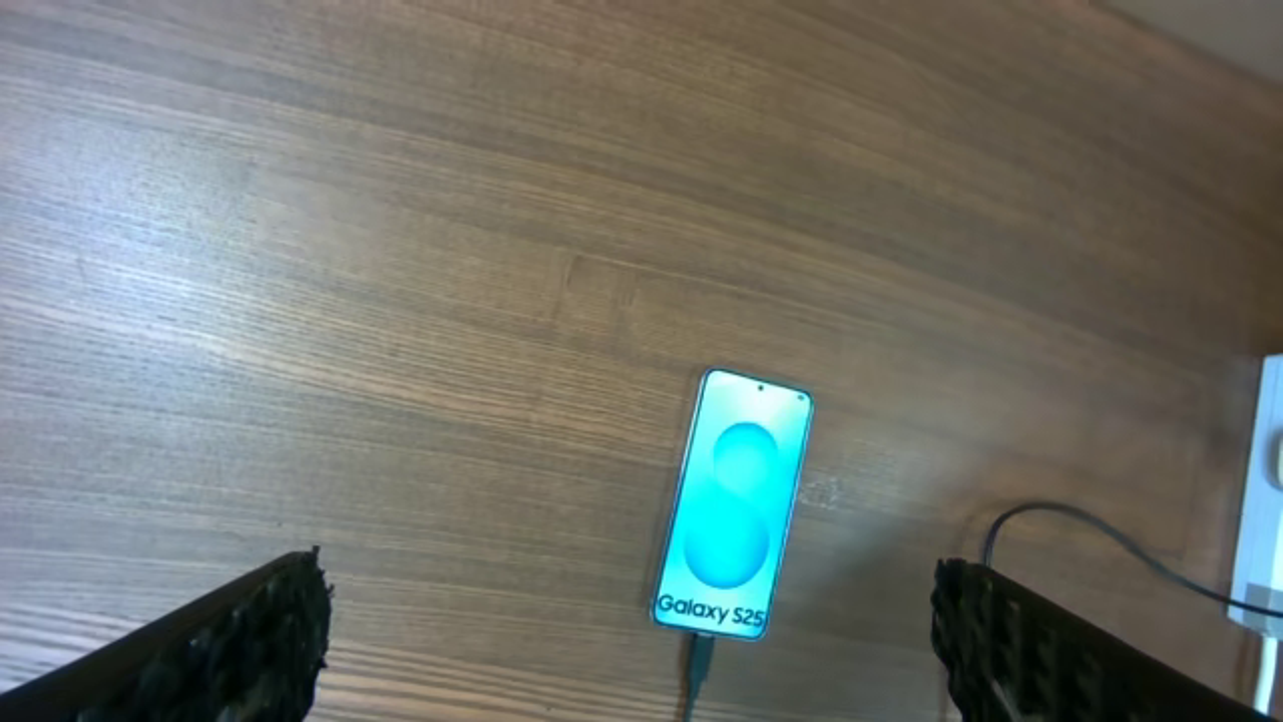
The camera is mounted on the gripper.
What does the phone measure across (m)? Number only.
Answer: 0.07
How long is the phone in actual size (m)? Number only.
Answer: 0.15
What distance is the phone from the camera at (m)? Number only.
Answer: 0.38
